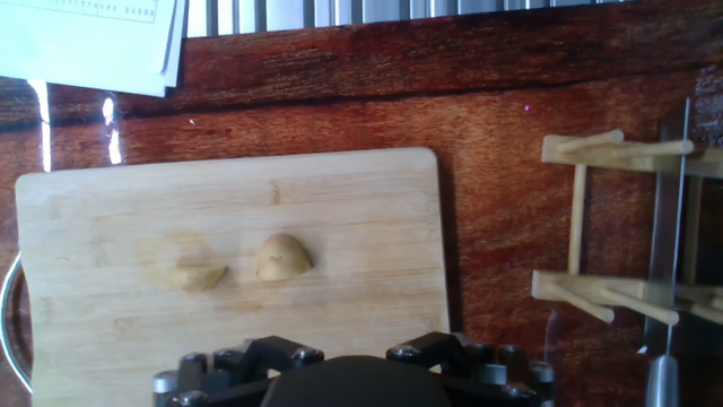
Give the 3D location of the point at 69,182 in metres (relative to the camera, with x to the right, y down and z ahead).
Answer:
(-0.232, -0.013, 0.403)

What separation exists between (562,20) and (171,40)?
0.323 meters

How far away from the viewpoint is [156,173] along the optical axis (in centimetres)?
40.5

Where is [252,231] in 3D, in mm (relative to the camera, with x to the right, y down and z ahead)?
(-89, 26, 404)

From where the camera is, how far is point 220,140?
42.1 cm

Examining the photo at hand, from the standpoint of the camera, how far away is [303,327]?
40.5cm

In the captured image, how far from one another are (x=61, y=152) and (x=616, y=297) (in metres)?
0.455

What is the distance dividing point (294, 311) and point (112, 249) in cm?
15.1

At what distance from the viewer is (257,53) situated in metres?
0.422

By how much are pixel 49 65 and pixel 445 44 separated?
1.067 ft

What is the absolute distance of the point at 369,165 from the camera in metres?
0.406

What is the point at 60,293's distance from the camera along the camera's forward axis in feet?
1.322

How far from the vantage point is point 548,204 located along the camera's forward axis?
42.5 cm

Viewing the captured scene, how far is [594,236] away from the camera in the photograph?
42.6 cm

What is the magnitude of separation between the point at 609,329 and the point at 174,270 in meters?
0.356

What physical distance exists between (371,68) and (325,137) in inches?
2.69

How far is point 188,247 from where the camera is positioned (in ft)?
1.323

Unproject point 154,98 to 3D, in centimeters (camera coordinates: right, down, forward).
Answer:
(-17.3, -8.2, 42.0)
